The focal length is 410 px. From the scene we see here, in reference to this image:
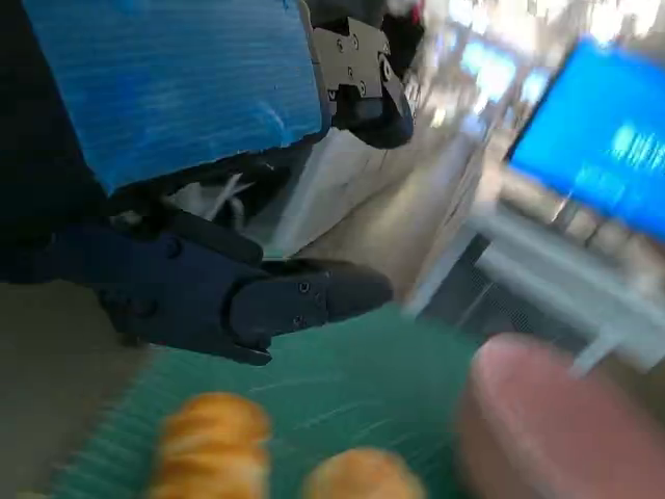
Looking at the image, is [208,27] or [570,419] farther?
[570,419]

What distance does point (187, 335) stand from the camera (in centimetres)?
8.6

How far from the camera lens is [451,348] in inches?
20.90

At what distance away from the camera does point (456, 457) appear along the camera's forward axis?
0.37m

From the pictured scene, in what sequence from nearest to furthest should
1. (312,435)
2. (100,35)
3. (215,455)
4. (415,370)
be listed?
(100,35)
(215,455)
(312,435)
(415,370)

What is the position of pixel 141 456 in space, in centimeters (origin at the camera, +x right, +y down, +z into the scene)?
(-11.4, 12.3, 24.2)

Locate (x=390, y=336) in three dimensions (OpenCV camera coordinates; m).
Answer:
(0.070, 0.100, 0.485)

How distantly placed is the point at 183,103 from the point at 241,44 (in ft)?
0.04

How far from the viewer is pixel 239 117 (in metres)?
0.06

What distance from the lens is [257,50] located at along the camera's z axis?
0.06 m

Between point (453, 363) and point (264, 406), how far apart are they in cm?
27.9

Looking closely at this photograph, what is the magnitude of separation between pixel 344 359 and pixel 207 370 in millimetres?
145

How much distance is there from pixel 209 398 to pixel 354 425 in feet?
0.48

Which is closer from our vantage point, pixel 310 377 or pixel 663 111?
pixel 310 377

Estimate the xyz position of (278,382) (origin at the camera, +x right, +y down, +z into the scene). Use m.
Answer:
(-0.044, 0.109, 0.343)

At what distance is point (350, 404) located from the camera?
14.25 inches

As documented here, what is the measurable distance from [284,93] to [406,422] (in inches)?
14.57

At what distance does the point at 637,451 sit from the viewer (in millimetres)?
351

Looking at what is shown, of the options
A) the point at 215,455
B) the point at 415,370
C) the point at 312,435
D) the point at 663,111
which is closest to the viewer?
the point at 215,455

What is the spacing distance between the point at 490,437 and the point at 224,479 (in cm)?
17.2

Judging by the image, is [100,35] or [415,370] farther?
[415,370]

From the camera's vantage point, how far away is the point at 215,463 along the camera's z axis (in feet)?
0.70

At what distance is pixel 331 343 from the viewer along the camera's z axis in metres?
0.42
